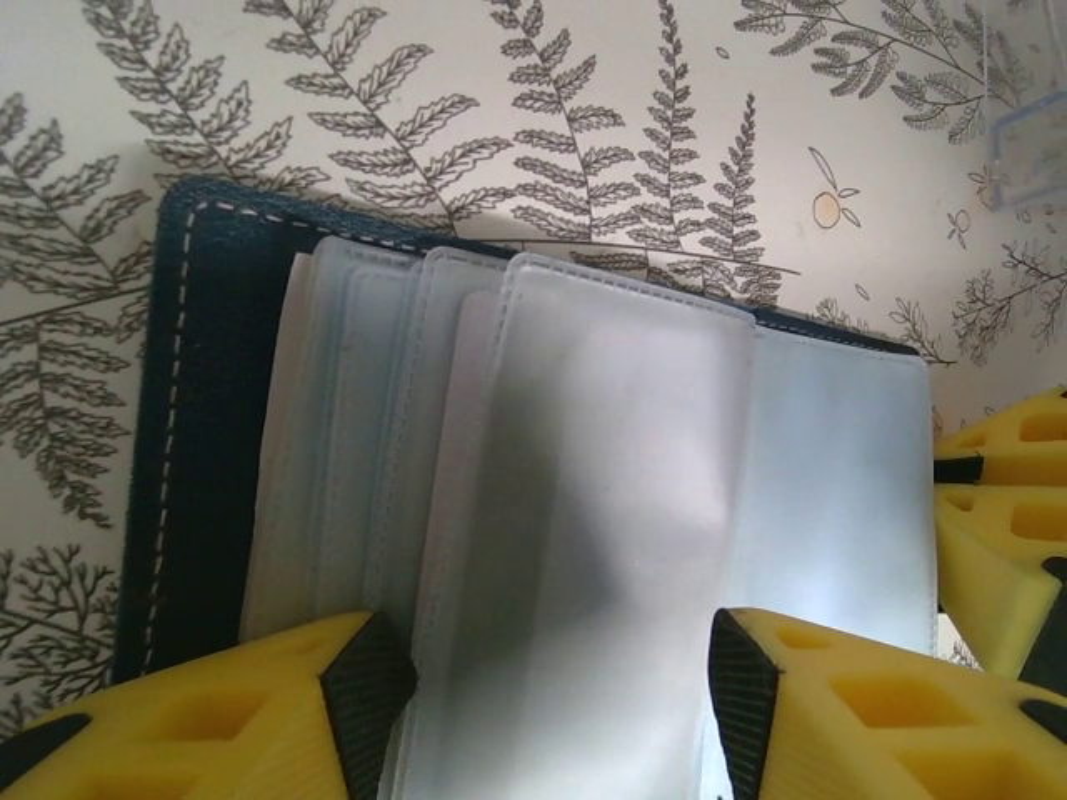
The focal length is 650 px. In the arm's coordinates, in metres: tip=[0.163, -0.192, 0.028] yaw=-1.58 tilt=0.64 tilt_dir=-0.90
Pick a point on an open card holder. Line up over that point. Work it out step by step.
Open card holder: pixel (209, 434)
Going straight down, the gripper lands at: (533, 625)
Gap right in the picture ≈ -0.041 m
Gap up in the picture ≈ 0.032 m
Picture right, in the arm's axes = (cos(yaw), sin(yaw)) = (cos(-1.58), sin(-1.58)) = (-0.009, -1.000)
Picture up, in the arm's axes = (-sin(yaw), cos(yaw)) = (1.000, -0.009)
Move = gap right × picture right + gap up × picture up = -0.041 × (-0.009, -1.000) + 0.032 × (1.000, -0.009) = (0.032, 0.041) m
Goal = tip + move = (0.163, -0.192) + (0.032, 0.041) = (0.195, -0.151) m
Length of the move = √(0.032² + 0.041²) = 0.052 m
Lined up before moving (within 0.02 m)? 0.052 ≥ 0.02, so no
